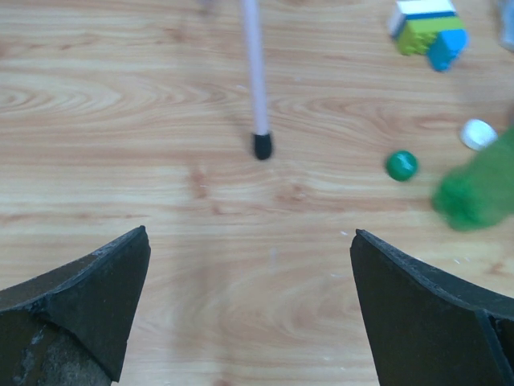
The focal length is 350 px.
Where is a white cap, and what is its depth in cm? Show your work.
Pixel: (478, 134)
Edges: (466, 145), (487, 124)
Size in the image = √((487 − 466)² + (145 − 124)²) = 30 px
Real size ≈ 3.2 cm
Depth = focal length × real size / size in the image = 350 × 3.2 / 30 = 37.3 cm
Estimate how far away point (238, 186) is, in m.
0.32
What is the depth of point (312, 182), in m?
0.33
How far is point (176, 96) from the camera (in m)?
0.35
